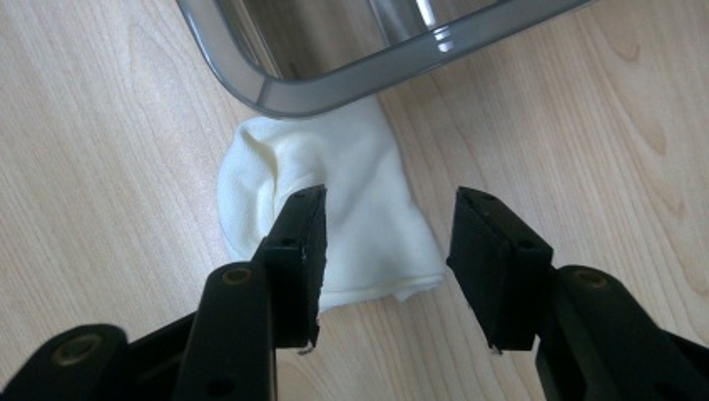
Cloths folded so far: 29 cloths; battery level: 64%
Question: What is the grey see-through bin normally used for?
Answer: Storage

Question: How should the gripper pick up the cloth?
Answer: Pinch a raised fold of the fabric gently and lift it clear of the container.

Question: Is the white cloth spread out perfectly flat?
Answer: No, partly folded and bunched

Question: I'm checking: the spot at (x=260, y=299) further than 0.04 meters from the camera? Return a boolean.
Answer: true

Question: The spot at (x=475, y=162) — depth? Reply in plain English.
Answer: By my estimate, the spot at (x=475, y=162) is 0.182 meters from the camera.

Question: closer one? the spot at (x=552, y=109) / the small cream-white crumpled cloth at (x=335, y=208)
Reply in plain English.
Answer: The nearer to the camera, of the spot at (x=552, y=109) and the small cream-white crumpled cloth at (x=335, y=208), is the small cream-white crumpled cloth at (x=335, y=208).

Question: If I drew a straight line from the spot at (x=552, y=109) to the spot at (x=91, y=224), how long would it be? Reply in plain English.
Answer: The segment joining the spot at (x=552, y=109) and the spot at (x=91, y=224) has a length of 0.230 meters.

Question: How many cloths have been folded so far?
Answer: 29 cloths

